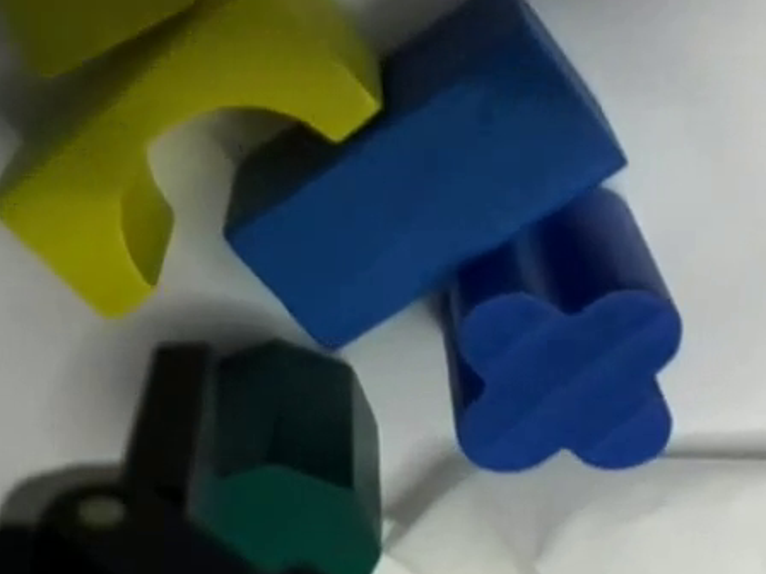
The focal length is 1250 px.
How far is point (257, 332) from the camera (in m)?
0.244
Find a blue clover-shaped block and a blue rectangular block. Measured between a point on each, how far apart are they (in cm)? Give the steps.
Blue clover-shaped block: pixel (568, 381), depth ≈ 18.7 cm
Blue rectangular block: pixel (428, 168), depth ≈ 18.9 cm
Gap across the image ≈ 3.8 cm
Depth gap = 18.9 − 18.7 = 0.2 cm
Total distance = √(gap across the image² + depth gap²) = √(3.8² + 0.2²) = 3.8 cm
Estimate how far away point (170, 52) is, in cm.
18.2
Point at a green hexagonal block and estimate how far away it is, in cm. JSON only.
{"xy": [301, 467], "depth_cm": 20.4}
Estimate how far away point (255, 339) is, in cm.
24.4
